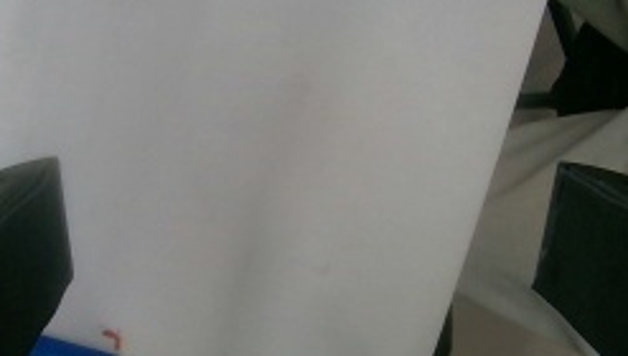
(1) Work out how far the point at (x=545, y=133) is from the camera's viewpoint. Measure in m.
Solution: approximately 0.433 metres
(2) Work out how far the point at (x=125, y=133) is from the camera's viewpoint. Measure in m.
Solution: approximately 0.234 metres
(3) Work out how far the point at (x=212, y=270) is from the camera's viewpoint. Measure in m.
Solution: approximately 0.247 metres
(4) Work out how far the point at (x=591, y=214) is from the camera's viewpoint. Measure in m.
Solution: approximately 0.086 metres
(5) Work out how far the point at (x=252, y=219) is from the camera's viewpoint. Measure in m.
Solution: approximately 0.245 metres
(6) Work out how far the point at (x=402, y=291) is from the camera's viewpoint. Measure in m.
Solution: approximately 0.256 metres
